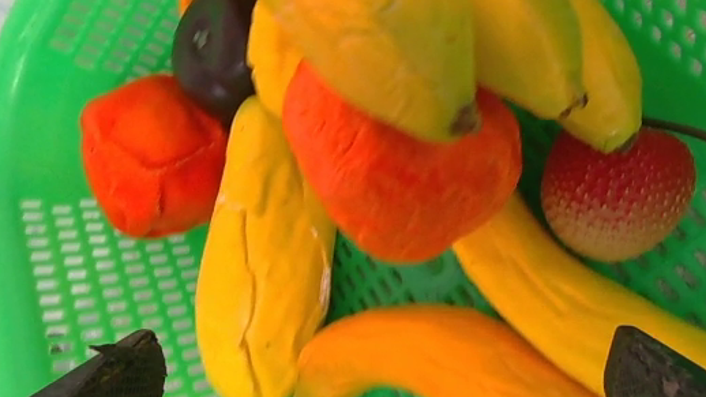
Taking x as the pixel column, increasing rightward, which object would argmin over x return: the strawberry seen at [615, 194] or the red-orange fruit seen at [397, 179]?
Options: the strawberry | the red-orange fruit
the red-orange fruit
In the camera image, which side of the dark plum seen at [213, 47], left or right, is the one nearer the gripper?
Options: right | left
right
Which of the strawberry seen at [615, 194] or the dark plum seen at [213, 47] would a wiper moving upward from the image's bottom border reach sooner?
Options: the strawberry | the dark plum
the strawberry
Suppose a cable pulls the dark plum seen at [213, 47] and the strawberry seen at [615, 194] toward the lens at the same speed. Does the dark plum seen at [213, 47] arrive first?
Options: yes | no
no
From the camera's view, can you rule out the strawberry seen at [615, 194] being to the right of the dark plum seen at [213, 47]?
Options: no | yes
no
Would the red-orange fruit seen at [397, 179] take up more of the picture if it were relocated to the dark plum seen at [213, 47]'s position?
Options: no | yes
no
